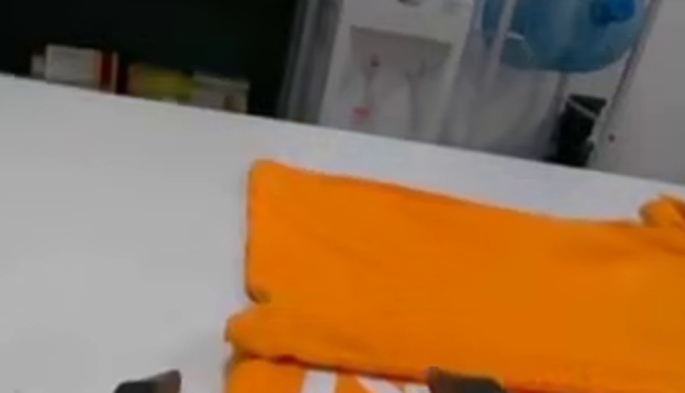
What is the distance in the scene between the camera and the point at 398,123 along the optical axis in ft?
5.29

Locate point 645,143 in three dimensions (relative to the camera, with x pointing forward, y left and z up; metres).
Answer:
(2.133, -0.915, 0.159)

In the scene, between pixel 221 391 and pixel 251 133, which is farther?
pixel 251 133

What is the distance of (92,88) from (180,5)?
31.2cm

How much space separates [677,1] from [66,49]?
1.67 meters

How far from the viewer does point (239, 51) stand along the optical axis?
70.46 inches

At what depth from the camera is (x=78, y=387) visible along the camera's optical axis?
0.26 meters

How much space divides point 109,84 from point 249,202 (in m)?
1.39

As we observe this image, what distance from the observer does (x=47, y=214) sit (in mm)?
382

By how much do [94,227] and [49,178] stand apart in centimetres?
7.4

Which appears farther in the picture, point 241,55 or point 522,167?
point 241,55

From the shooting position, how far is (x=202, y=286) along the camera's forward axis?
349 mm

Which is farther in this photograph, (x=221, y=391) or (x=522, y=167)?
(x=522, y=167)

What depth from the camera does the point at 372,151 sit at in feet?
2.06

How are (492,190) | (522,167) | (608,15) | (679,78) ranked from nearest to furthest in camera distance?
(492,190) → (522,167) → (608,15) → (679,78)

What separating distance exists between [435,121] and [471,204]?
110.1 cm

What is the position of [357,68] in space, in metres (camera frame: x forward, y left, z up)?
(1.528, -0.030, 0.287)

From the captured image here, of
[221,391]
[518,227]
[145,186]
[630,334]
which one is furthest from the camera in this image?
[518,227]

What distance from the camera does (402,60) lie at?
154.0cm

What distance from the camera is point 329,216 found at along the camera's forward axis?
1.499 ft

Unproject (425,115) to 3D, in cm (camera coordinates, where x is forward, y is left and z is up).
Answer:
(160.9, -18.9, 19.0)

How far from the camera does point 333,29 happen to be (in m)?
1.51

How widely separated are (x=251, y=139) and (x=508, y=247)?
0.24 metres
